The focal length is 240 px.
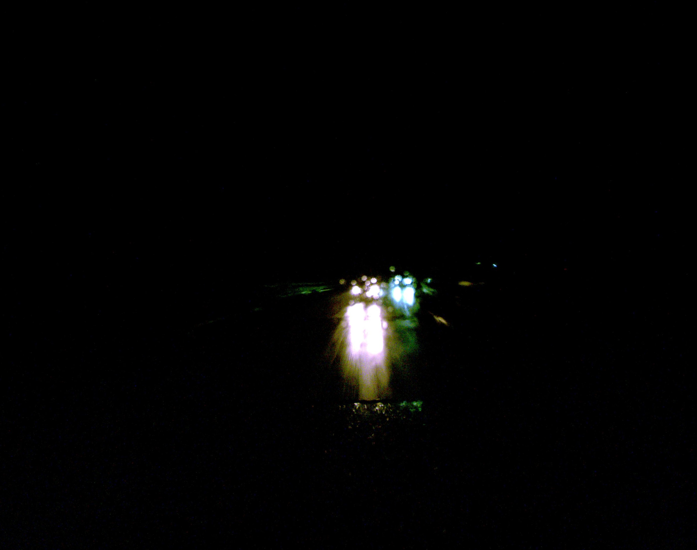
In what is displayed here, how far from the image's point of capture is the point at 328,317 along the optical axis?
33.6 feet

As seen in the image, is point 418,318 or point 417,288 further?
point 417,288

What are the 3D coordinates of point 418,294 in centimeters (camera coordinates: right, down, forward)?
(528, 126, 1886)

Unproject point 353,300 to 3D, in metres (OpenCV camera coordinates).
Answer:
(0.20, 1.45, 15.56)

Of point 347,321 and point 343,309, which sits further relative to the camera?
point 343,309

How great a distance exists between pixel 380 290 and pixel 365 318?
696 cm

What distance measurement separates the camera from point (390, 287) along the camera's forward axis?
27.1 meters

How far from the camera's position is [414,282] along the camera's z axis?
113 ft

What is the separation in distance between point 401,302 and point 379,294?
2258mm

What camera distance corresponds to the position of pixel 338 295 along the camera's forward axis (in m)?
21.7

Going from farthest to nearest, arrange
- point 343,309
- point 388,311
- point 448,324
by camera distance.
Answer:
point 343,309 > point 388,311 > point 448,324

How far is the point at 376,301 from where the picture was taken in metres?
16.4

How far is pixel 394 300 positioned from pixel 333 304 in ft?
13.4

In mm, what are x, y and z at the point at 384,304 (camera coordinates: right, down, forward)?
(2022, 1546, 14285)

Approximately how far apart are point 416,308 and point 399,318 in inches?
99.0

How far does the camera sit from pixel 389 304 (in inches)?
545

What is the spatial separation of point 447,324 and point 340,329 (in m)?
3.45

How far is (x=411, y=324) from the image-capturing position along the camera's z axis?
8.51 m

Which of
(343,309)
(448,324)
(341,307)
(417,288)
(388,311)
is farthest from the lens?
(417,288)

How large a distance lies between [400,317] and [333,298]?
9376 millimetres

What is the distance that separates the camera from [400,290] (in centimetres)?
2298

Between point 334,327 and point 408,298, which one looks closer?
point 334,327

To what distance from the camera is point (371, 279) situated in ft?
54.4
